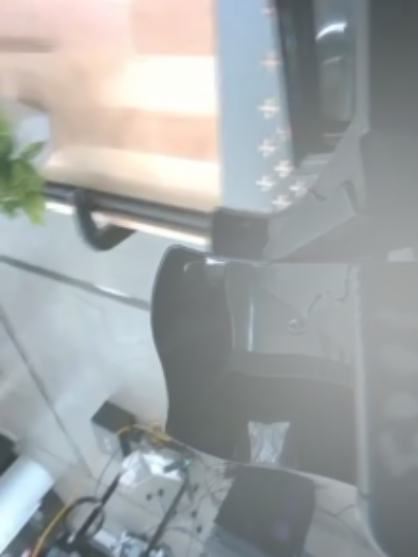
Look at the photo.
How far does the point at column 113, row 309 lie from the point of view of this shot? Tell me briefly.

I'd say 2.08 m.

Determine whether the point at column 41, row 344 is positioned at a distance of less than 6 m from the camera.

Yes

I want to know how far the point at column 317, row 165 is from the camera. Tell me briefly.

Roughly 0.18 m from the viewpoint.

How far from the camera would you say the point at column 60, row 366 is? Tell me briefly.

About 2.93 m.

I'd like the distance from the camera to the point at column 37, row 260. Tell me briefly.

Somewhere near 2.23 m.

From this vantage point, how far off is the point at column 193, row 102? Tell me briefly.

0.34 m, roughly.

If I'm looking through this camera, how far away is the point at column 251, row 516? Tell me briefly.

It's 2.14 m away.

